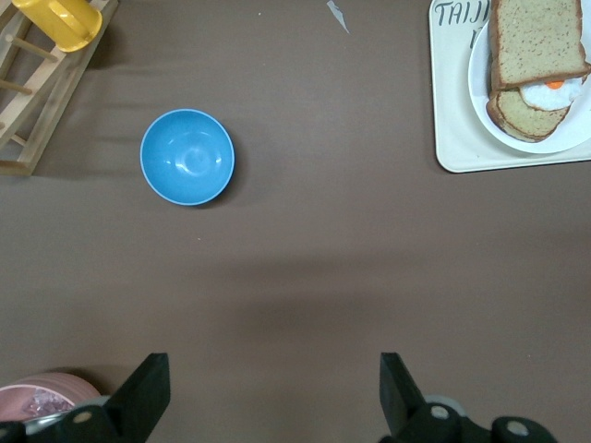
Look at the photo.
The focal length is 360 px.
(1) How far left or right, up or down, and forward or back must the fingertips move to reach the blue bowl near column 187, row 149? (Unit: centimetres) Roughly is fine.
Solution: Left 16 cm, then up 14 cm, then forward 39 cm
